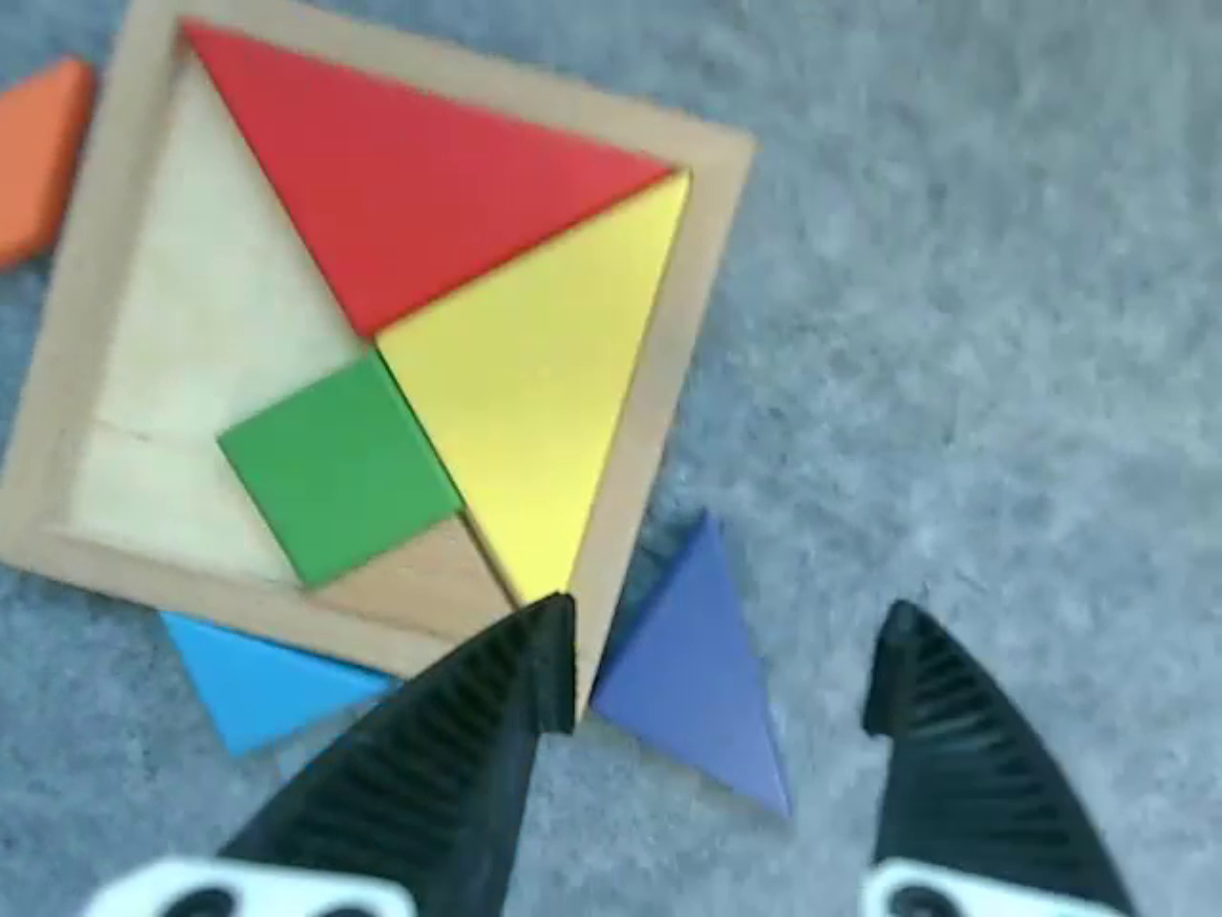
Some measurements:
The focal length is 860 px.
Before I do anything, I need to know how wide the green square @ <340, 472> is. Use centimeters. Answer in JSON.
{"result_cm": 4}
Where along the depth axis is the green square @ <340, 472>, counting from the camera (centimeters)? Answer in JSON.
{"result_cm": 17}
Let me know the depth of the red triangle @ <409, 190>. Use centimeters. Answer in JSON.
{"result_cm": 17}
